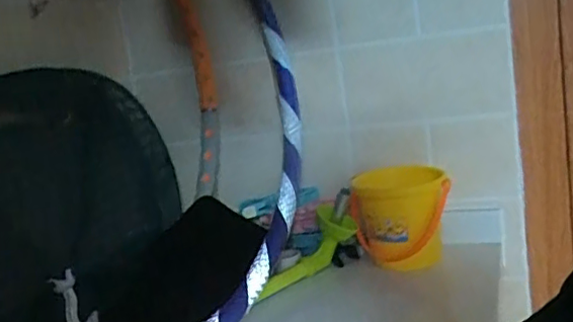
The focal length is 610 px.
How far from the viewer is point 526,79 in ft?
3.882

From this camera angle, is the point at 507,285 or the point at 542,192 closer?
the point at 507,285

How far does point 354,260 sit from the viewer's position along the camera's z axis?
3.707 ft

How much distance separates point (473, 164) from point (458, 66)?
0.177 metres

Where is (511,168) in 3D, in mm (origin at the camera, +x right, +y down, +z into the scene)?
(402, 14, 1083)

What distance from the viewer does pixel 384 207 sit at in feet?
3.312

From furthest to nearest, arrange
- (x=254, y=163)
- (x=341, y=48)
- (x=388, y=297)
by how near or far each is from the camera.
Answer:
1. (x=254, y=163)
2. (x=341, y=48)
3. (x=388, y=297)

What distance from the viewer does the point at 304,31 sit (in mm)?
1092

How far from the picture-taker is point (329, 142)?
3.882 ft

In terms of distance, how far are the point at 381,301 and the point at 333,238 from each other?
0.137m

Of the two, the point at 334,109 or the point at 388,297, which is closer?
the point at 388,297

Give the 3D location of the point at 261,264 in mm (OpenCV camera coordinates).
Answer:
(-39, 165, 962)

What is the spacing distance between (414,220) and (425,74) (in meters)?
0.270

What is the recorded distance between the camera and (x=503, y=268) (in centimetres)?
108.7

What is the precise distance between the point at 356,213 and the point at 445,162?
0.642ft

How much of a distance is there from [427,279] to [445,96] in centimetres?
32.6

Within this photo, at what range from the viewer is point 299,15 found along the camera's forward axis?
1.103 meters

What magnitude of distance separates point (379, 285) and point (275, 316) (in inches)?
8.62

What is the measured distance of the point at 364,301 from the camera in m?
1.025

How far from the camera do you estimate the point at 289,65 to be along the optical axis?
111.4cm

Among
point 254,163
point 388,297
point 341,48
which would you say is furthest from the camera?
point 254,163

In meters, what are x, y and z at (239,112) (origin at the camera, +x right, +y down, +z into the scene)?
(-0.095, -0.097, 1.226)
